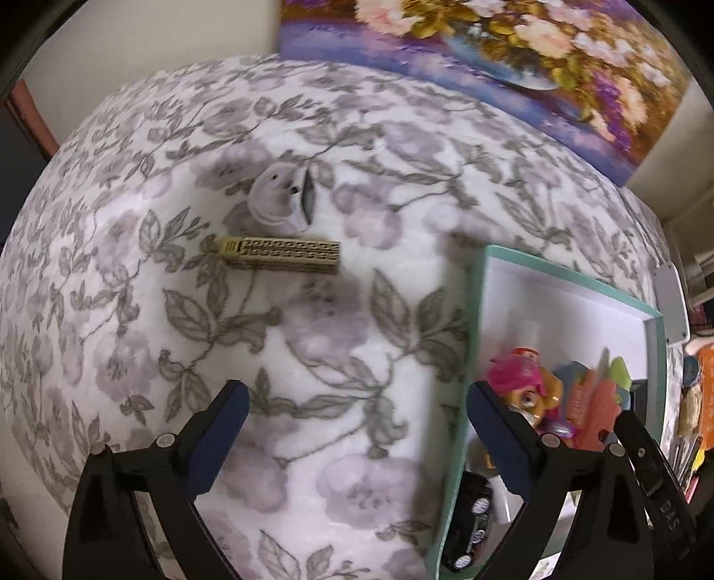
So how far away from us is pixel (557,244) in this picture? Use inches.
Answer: 8.2 in
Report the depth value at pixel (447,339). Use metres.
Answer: 0.176 m
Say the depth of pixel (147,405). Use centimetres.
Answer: 14.7 cm
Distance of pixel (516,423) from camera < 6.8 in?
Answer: yes
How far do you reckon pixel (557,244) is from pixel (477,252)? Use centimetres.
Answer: 10.3 cm
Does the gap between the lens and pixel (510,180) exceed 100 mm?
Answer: yes
